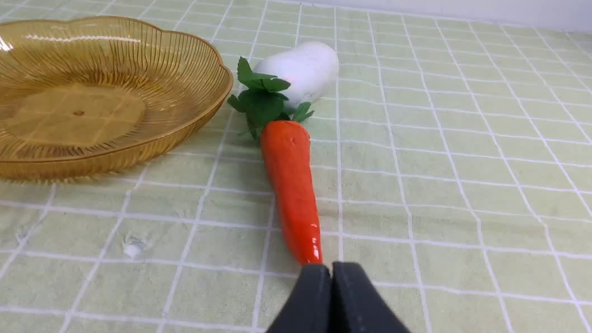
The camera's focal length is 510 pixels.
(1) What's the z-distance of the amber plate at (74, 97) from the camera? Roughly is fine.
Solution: 0.46 m
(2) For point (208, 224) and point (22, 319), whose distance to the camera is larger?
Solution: Point (208, 224)
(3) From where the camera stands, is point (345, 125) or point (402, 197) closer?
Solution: Point (402, 197)
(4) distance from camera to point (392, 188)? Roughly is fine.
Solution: 0.39 m
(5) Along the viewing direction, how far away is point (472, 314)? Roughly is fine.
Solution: 0.29 m
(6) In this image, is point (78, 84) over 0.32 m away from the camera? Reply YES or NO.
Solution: YES
